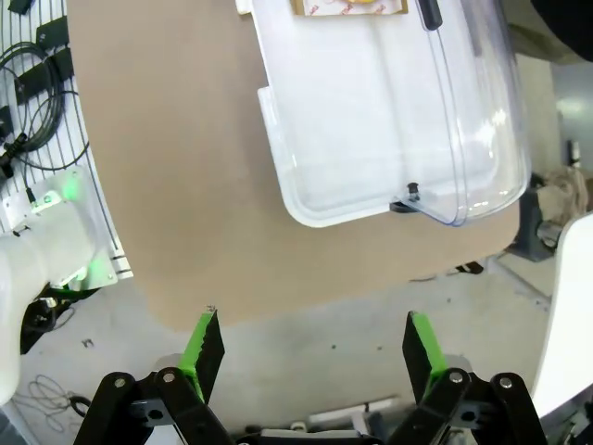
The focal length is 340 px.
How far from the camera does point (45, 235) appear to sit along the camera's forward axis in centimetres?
43.9

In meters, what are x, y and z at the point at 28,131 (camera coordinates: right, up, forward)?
(-0.532, 0.195, 0.492)

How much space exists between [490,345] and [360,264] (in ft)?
5.453

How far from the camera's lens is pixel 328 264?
46.6 cm

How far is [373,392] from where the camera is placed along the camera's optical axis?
1.664 m

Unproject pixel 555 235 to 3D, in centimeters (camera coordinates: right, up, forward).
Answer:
(89.6, -2.0, 92.8)

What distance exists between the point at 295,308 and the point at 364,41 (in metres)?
0.379

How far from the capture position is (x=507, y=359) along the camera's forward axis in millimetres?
1682

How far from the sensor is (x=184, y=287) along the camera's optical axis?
0.463 metres

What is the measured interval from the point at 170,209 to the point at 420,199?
32.6 centimetres

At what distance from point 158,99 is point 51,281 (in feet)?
1.108

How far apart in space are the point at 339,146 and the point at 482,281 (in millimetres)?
1456

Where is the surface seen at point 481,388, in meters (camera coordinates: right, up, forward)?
(0.057, -0.049, 0.085)

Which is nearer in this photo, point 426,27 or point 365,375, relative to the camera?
point 426,27

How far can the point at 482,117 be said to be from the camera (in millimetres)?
406

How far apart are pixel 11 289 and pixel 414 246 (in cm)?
57.2

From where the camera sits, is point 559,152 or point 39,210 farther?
point 559,152

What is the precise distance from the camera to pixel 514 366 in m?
1.711

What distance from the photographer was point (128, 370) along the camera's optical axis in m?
1.538

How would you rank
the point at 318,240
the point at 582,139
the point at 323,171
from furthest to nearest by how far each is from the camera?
the point at 582,139 → the point at 318,240 → the point at 323,171

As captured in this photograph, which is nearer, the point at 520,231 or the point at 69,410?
the point at 520,231

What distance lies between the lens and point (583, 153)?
4.442 feet

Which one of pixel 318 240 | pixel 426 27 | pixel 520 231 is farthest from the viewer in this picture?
pixel 520 231
